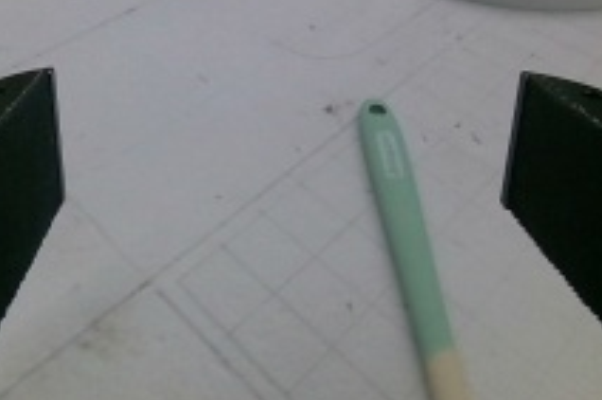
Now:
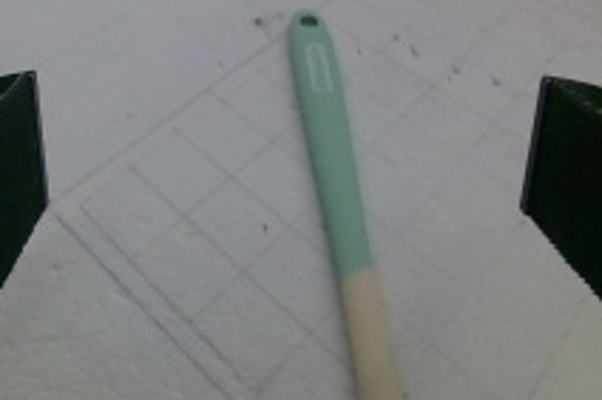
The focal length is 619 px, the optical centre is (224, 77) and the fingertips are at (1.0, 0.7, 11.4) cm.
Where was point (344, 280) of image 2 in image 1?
[427, 359]
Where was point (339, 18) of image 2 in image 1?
[404, 106]
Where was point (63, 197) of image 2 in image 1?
[162, 272]
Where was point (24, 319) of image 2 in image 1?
[135, 387]
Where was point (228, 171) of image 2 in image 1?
[312, 251]
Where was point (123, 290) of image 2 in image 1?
[223, 363]
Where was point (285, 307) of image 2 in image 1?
[374, 383]
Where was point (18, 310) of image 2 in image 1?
[129, 379]
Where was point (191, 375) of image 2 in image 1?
out of view
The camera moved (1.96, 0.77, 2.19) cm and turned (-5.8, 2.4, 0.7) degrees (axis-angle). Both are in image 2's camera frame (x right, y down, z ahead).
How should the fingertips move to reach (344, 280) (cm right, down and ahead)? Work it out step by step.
Match in image 1: (427, 359)
Lens distortion: small
With the camera's turn undone = (427, 359) rotated by (5.8, -2.4, -0.7) degrees = (394, 281)
Shift in x = 394 - 344 = 50 px
Pixels from centre = 394 - 224 = 170 px
Depth = (focal length * move right - pixels from centre * move ahead) / shift = (619 * 1.96 - 170 * 2.19) / 50 = (1213.24 - 372.3) / 50 = 840.94 / 50 = 16.8 cm
Right of the camera = (x - centre x) * depth / focal length = (344 - 224) * 16.8 / 619 = 3.3 cm
Down from the camera = (y - centre y) * depth / focal length = (280 - 77) * 16.8 / 619 = 5.5 cm
Offset = (right, down, depth) - fingertips = (3.3, 5.5, 16.8) - (1.0, 0.7, 11.4) = (2.3, 4.8, 5.4) cm
Would closing now pinch that exact spot? no
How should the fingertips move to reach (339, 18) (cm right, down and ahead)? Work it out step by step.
Match in image 1: (404, 106)
Lens distortion: small
With the camera's turn undone = (404, 106) rotated by (5.8, -2.4, -0.7) degrees = (376, 41)
Shift in x = 376 - 339 = 37 px
Pixels from centre = 376 - 224 = 152 px
Depth = (focal length * move right - pixels from centre * move ahead) / shift = (619 * 1.96 - 152 * 2.19) / 37 = (1213.24 - 332.88) / 37 = 880.36 / 37 = 23.8 cm
Right of the camera = (x - centre x) * depth / focal length = (339 - 224) * 23.8 / 619 = 4.4 cm
Down from the camera = (y - centre y) * depth / focal length = (18 - 77) * 23.8 / 619 = -2.3 cm
Offset = (right, down, depth) - fingertips = (4.4, -2.3, 23.8) - (1.0, 0.7, 11.4) = (3.4, -3.0, 12.4) cm
Would closing now pinch that exact spot? no
